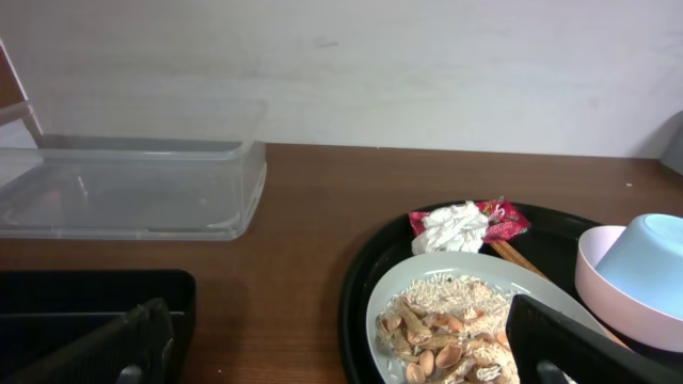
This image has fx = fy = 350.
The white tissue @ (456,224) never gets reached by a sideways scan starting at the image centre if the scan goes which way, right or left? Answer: left
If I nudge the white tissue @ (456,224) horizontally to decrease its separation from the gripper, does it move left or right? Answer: left
